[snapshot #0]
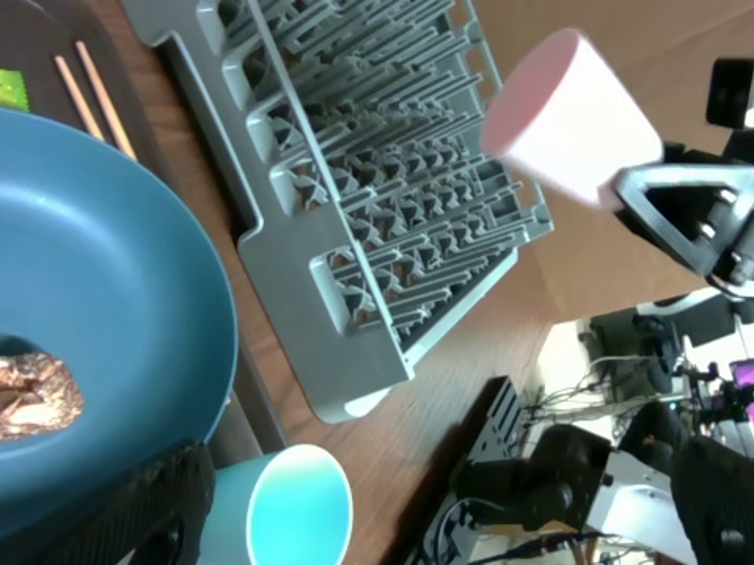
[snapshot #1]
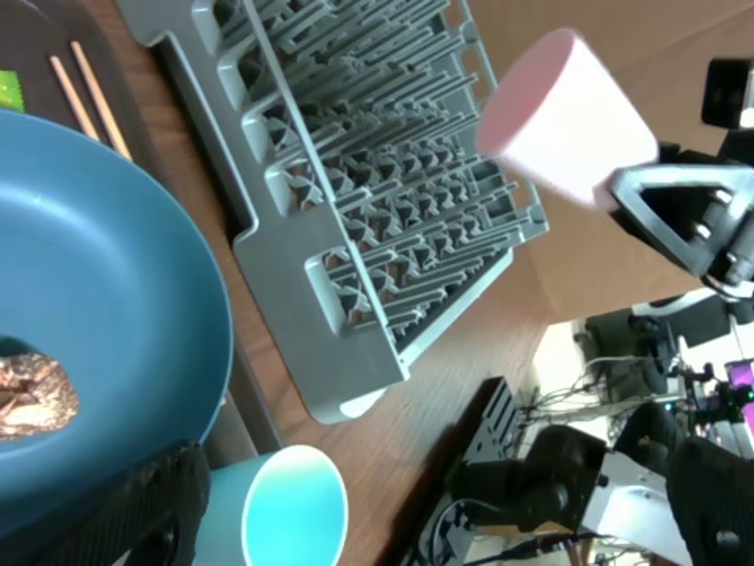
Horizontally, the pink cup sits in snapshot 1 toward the right.
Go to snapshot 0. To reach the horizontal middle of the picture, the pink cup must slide left.
